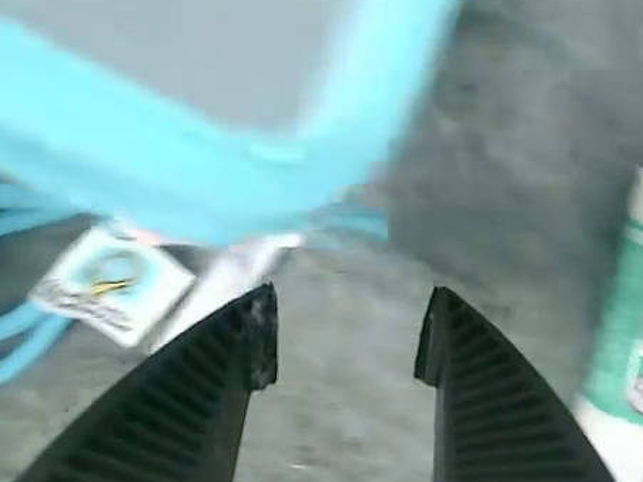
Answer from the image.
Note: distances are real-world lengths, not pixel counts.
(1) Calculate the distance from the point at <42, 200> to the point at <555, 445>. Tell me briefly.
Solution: Just about 12.7 cm.
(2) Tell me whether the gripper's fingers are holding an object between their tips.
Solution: No, nothing is between them.
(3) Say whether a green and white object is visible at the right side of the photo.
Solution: Yes, it is.
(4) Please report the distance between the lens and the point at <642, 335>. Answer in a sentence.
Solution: It's roughly 15.0 cm from the lens.
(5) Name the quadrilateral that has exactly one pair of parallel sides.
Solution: A trapezoid (or trapezium)
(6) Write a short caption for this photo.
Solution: Gripper above items on a grey surface
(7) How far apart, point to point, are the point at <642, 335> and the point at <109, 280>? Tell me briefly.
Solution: ~12.8 cm
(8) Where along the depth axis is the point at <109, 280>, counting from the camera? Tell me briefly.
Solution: Maybe 16.0 cm.
